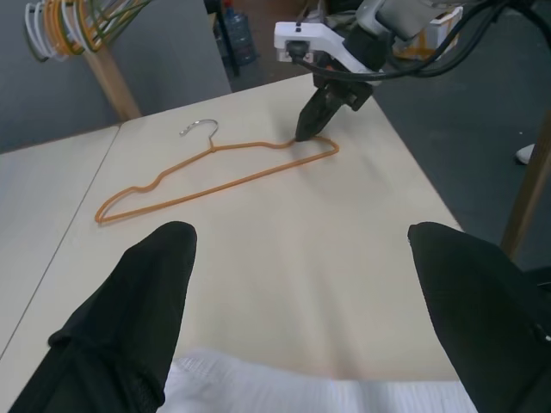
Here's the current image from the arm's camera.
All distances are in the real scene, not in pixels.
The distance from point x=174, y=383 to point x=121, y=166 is 13.5 in.
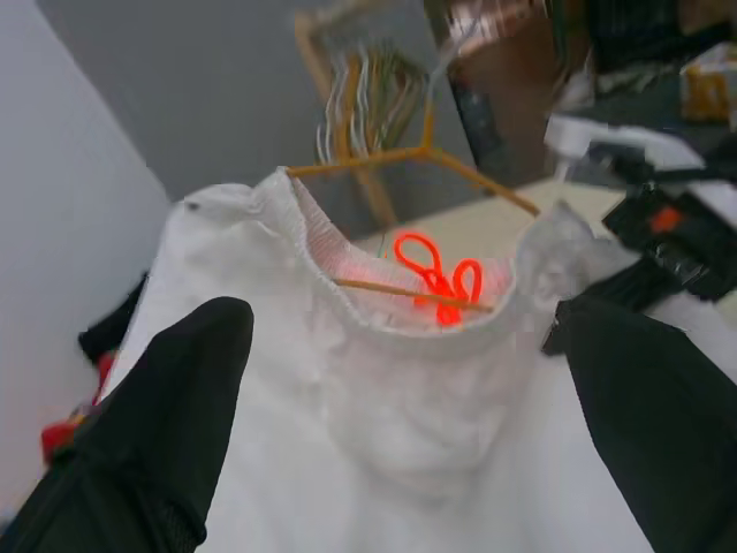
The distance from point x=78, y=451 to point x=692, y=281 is 10.6 in.
